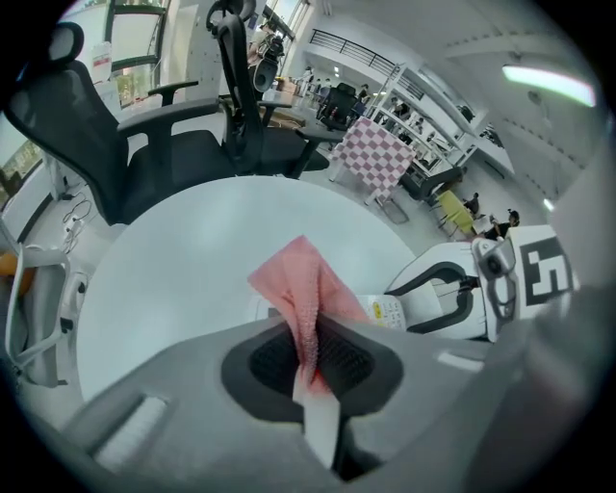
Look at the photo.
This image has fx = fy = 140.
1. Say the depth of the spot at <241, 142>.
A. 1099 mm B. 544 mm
B
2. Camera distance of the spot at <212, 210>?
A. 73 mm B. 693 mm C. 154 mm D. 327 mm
C
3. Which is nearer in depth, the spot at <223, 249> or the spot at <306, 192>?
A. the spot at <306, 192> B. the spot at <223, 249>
B
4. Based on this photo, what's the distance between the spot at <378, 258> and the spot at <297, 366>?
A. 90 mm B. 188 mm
B
